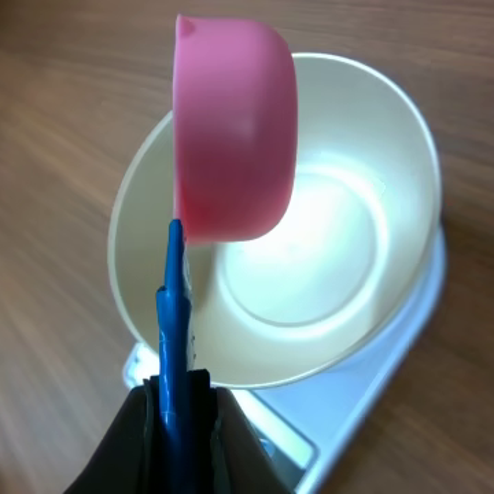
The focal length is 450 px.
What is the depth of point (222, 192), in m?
0.12
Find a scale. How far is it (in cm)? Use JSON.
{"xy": [306, 413], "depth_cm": 24.3}
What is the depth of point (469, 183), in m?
0.25
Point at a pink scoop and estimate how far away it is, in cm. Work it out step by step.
Location: (233, 59)
Endpoints: (174, 128), (297, 128)
Span in the image = 297 - 174 = 123 px
Actual span ≈ 3.5 cm
Depth = focal length × actual span / span in the image = 450 × 3.5 / 123 = 12.8 cm
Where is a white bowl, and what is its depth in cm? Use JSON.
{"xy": [301, 288], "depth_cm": 24.9}
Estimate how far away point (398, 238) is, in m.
0.22
